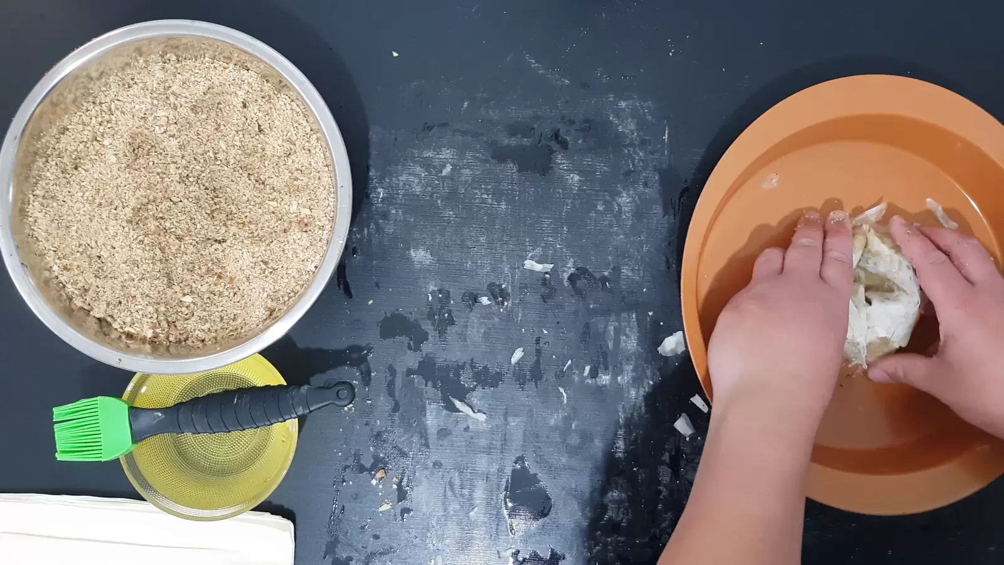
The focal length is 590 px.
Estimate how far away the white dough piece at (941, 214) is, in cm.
68.3
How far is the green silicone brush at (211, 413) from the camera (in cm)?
59.0
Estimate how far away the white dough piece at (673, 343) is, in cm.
69.2
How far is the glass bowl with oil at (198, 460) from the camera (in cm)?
65.9
